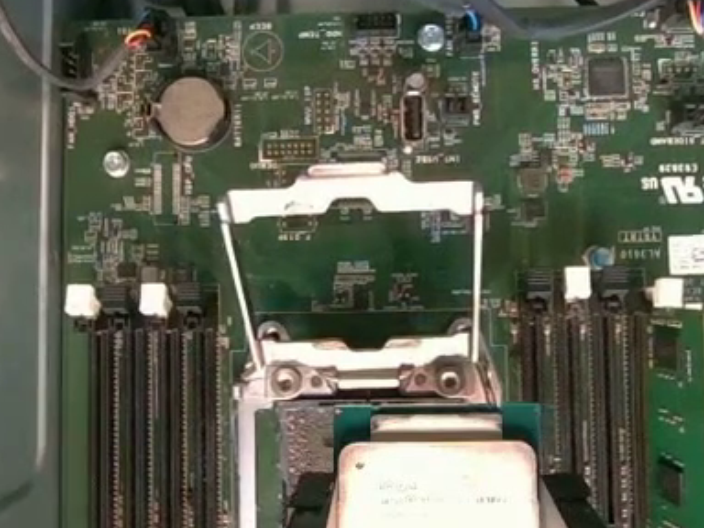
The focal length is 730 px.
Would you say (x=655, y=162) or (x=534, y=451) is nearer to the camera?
(x=534, y=451)

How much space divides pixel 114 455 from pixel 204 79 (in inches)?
4.41

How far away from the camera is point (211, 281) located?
21.7 cm

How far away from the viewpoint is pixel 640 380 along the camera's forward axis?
0.661 ft

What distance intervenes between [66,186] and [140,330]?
0.163 ft

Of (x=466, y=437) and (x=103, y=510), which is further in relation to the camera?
(x=103, y=510)

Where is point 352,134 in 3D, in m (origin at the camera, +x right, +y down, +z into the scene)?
(0.000, -0.038, 0.214)

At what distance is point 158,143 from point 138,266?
3.7 cm

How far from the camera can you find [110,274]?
0.720ft

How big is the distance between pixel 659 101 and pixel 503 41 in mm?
49

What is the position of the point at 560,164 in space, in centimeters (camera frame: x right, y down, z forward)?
(6.1, -2.9, 20.9)

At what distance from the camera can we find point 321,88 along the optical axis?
0.706 ft

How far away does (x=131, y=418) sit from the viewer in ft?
0.706

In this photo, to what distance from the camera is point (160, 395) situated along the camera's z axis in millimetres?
215

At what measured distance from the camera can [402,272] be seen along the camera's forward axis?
21.3 cm

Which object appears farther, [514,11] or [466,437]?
[514,11]

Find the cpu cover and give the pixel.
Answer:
[349, 187]

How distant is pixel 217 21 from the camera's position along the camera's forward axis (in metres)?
0.218
